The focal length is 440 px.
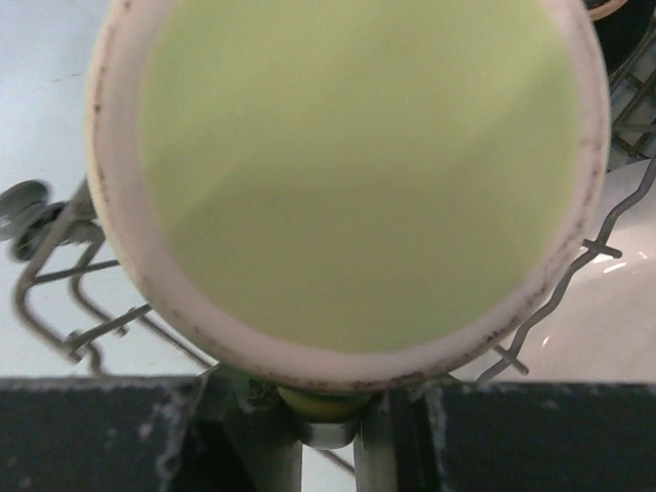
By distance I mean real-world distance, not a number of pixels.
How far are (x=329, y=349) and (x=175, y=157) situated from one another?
1.53 inches

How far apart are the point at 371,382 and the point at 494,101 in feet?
0.160

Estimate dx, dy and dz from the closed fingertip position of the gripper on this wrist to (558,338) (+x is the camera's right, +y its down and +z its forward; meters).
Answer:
(0.098, 0.021, 0.036)

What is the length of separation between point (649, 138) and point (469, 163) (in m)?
0.220

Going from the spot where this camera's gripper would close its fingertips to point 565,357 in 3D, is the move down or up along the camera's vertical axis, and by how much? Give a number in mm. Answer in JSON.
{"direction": "down", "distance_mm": 29}

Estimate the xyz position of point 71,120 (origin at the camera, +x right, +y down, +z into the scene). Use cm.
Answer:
(-14.5, -7.1, 24.8)

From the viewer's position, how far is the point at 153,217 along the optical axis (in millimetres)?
69

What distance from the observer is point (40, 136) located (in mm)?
250

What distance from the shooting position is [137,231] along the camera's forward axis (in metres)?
0.069

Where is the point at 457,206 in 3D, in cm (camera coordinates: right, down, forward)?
(2.1, -0.6, 7.1)

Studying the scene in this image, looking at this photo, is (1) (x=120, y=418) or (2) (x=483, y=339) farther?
(2) (x=483, y=339)

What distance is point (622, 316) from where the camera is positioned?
175mm

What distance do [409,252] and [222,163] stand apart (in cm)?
3.3

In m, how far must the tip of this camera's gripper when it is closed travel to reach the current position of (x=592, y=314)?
0.115

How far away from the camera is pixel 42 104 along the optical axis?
248 millimetres

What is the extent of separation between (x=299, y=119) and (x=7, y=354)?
286 millimetres

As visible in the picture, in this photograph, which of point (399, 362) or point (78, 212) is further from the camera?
point (78, 212)

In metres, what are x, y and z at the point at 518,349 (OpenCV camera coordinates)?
(0.080, 0.043, 0.185)

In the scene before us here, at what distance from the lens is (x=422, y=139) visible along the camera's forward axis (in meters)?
0.070

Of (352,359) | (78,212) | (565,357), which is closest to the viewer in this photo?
(352,359)

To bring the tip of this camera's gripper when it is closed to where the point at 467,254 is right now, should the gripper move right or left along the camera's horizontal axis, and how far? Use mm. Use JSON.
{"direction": "right", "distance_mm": 23}

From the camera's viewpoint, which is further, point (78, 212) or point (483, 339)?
point (78, 212)

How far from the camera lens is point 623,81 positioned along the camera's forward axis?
0.745 feet

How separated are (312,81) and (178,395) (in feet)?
0.173

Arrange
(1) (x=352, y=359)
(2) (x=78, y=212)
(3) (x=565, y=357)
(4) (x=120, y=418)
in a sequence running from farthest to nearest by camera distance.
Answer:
(3) (x=565, y=357) > (2) (x=78, y=212) > (1) (x=352, y=359) > (4) (x=120, y=418)

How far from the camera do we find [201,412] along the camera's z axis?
0.126ft

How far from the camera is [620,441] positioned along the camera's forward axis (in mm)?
31
